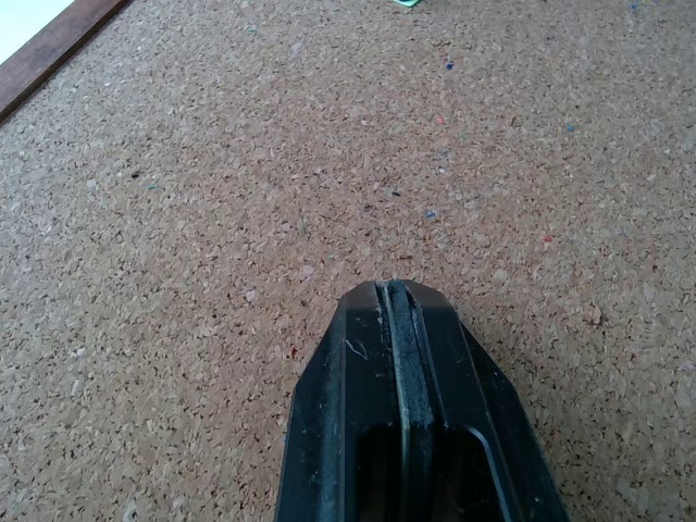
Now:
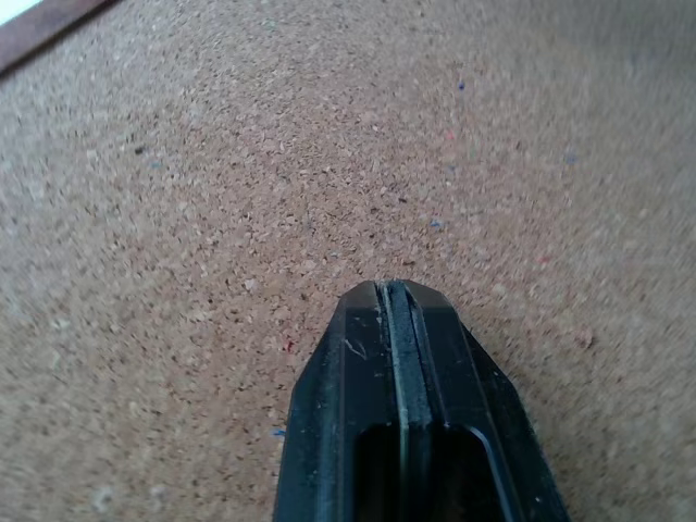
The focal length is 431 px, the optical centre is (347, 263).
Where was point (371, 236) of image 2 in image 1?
[366, 234]
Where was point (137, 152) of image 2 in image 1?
[134, 177]
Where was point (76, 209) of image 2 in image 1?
[82, 239]
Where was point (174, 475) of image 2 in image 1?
[193, 487]
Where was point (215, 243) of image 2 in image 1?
[215, 258]
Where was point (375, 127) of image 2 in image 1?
[364, 121]
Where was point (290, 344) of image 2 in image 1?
[294, 351]
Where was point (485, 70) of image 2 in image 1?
[474, 45]
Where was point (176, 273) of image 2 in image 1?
[180, 292]
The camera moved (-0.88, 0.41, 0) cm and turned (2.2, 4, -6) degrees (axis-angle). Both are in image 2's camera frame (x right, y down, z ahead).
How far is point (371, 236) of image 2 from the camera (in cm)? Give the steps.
Match in image 1: (366, 234)
Lens distortion: small
Corrected for the turn = (366, 234) rotated by (-2.2, -4, 6) degrees = (338, 251)
Shift in x = 338 - 371 = -33 px
Pixels from centre = 338 - 347 = -9 px
Depth = (focal length * move right - pixels from centre * move ahead) / shift = (431 * (-0.88) - (-9) * 0) / (-33) = (-379.28 - 0) / (-33) = -379.28 / (-33) = 11.5 cm
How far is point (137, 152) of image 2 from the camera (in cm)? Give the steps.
Match in image 1: (134, 177)
Lens distortion: small
Corrected for the turn = (134, 177) rotated by (-2.2, -4, 6) degrees = (107, 167)
Shift in x = 107 - 137 = -30 px
Pixels from centre = 107 - 347 = -240 px
Depth = (focal length * move right - pixels from centre * move ahead) / shift = (431 * (-0.88) - (-240) * 0) / (-30) = (-379.28 - 0) / (-30) = -379.28 / (-30) = 12.6 cm
